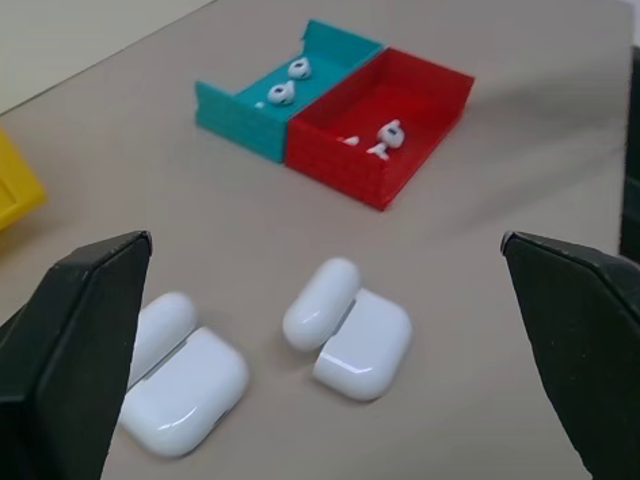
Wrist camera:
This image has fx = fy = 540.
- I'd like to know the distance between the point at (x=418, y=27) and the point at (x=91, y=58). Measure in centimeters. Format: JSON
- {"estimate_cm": 30.0}
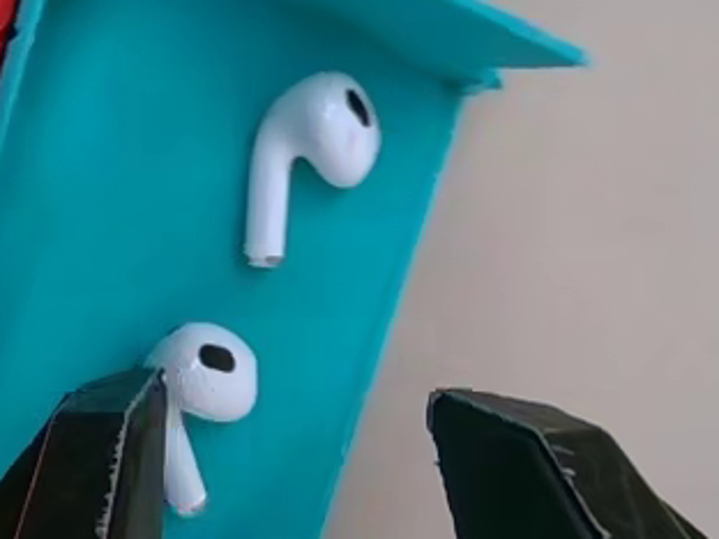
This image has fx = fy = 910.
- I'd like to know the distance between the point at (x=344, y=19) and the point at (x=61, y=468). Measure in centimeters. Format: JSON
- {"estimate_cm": 8.0}
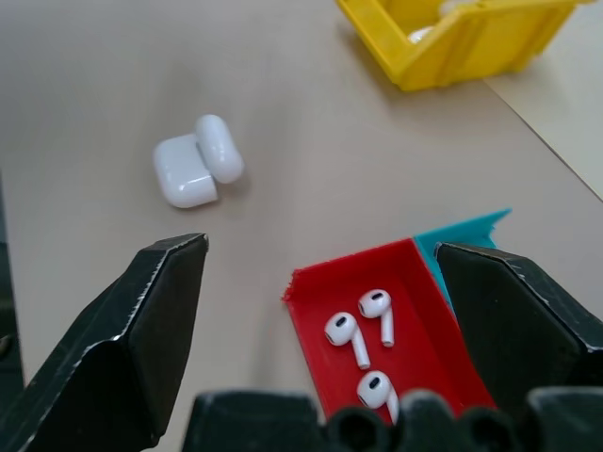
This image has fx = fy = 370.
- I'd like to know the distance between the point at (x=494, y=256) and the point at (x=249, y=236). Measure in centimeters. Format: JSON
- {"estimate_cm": 16.0}
